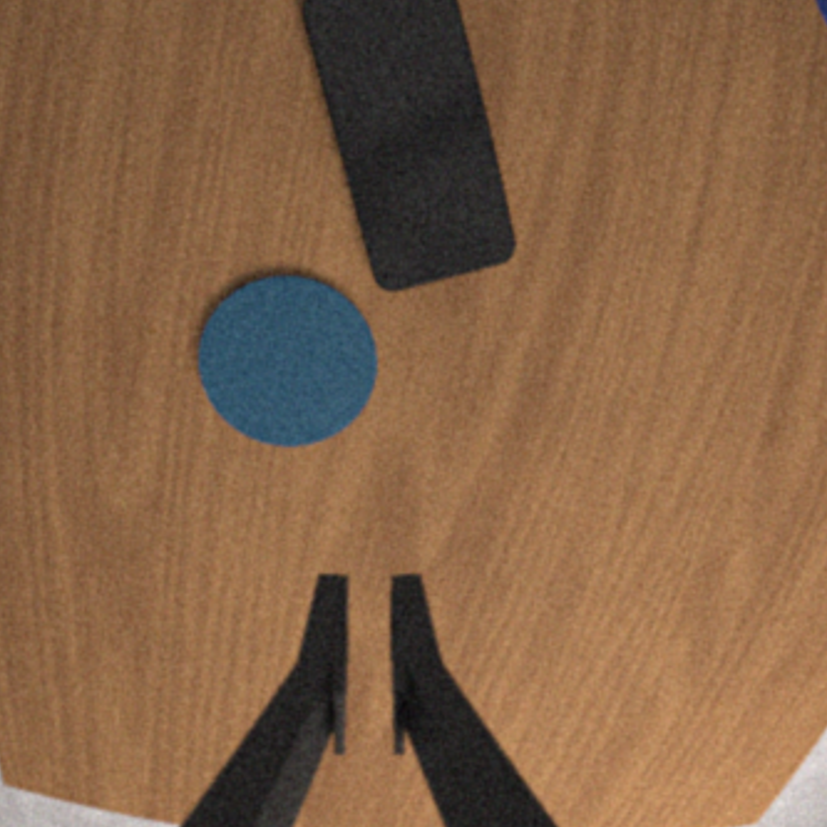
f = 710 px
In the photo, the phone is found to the right of the gripper.
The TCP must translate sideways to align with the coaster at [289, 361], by 4.1 centimetres left.
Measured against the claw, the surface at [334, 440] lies left.
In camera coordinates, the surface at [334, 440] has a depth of 38.6 centimetres.
